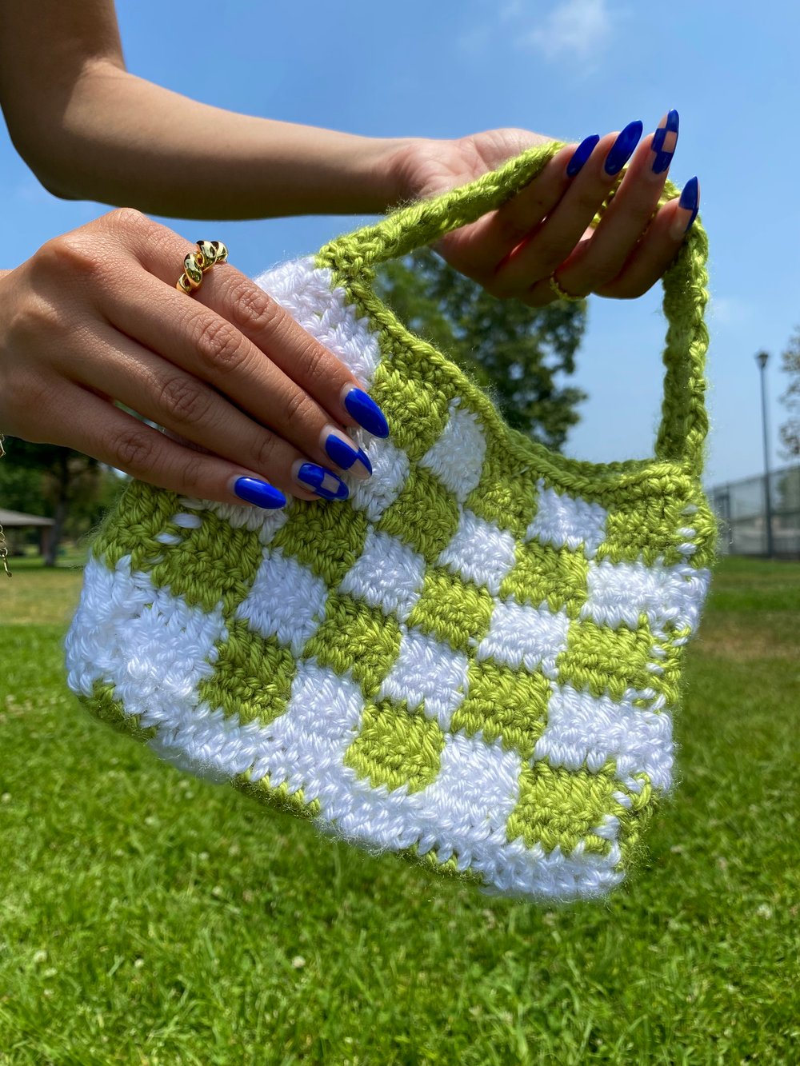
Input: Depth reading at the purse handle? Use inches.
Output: 16.3 inches
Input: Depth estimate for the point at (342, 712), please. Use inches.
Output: 13.5 inches
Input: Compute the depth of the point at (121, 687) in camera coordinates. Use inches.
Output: 12.3 inches
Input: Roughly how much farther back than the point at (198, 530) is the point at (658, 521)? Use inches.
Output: 2.3 inches
